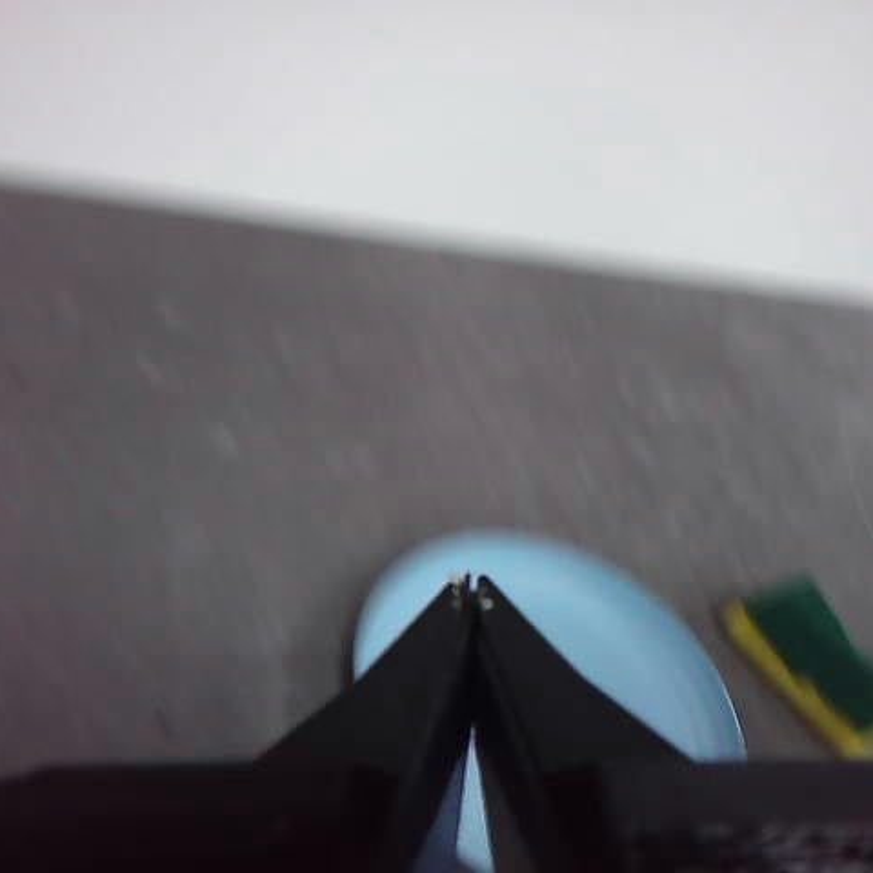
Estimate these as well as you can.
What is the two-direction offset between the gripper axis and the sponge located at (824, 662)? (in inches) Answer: Go 8.1 inches right and 8.7 inches down.
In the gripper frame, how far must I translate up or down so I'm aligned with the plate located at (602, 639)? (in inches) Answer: The gripper should go 7.7 inches down.
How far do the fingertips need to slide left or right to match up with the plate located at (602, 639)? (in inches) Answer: That's 2.9 inches right.
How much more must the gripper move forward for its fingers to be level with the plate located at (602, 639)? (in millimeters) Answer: Looks like 279 millimeters.
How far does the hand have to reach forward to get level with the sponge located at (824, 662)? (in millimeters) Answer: Estimated 293 millimeters.
